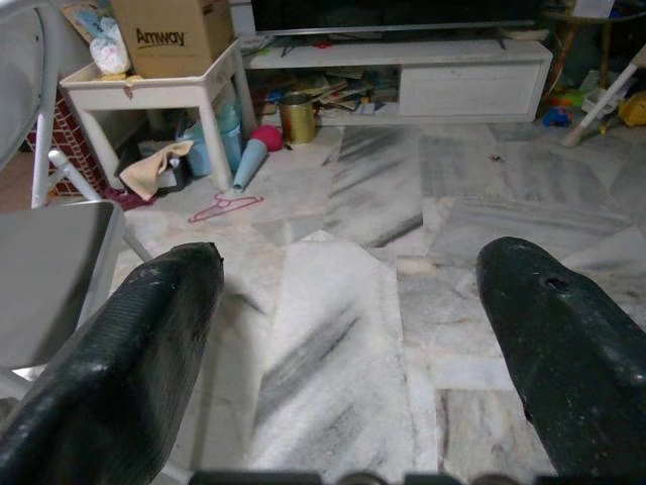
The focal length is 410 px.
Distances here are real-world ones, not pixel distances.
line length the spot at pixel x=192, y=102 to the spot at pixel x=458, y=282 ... 0.93 m.
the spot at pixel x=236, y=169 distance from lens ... 1.49 m.
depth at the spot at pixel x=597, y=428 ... 0.06 m.
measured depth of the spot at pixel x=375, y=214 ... 1.27 m.
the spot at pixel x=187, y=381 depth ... 0.08 m.
